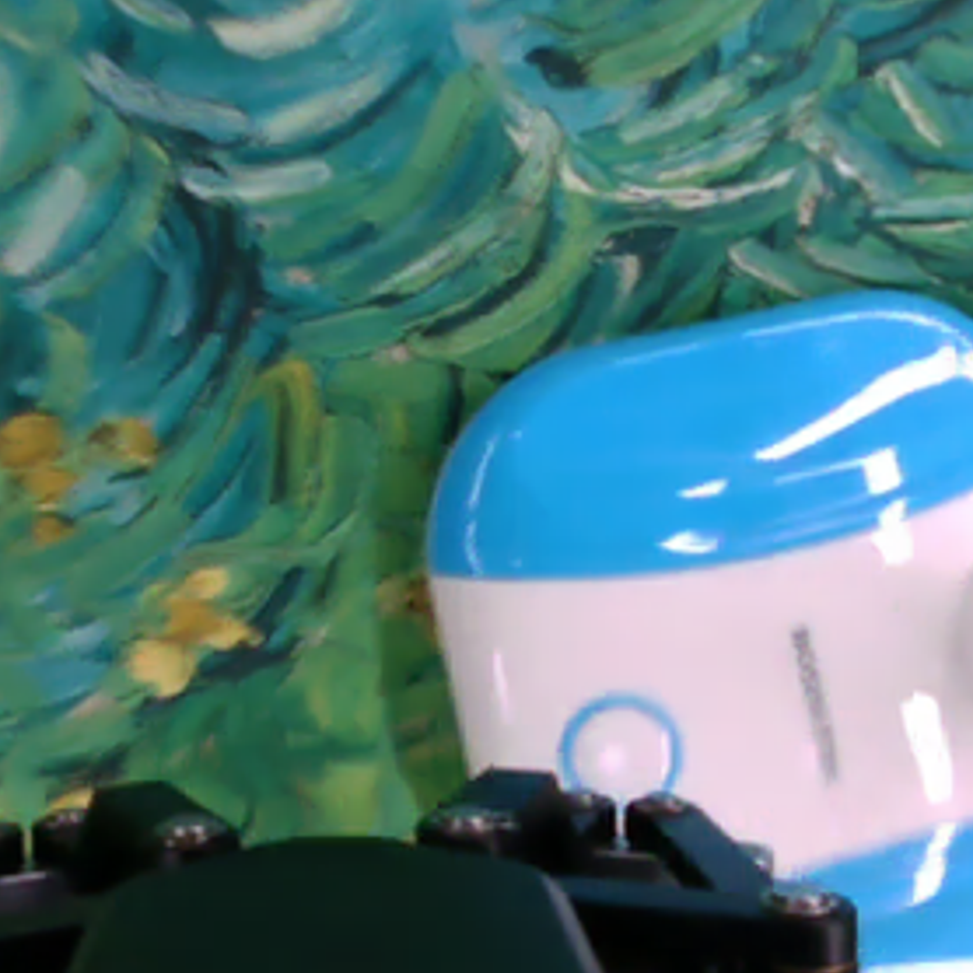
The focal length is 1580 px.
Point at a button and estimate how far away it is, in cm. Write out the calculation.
Pixel: (617, 743)
Edges: (561, 747), (680, 747)
Apparent size = 680 - 561 = 119 px
Real size: about 2.6 cm
Depth = focal length * real size / apparent size = 1580 * 2.6 / 119 = 34.5 cm
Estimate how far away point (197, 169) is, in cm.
35.8
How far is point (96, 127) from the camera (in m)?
0.353
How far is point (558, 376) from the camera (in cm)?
35.8
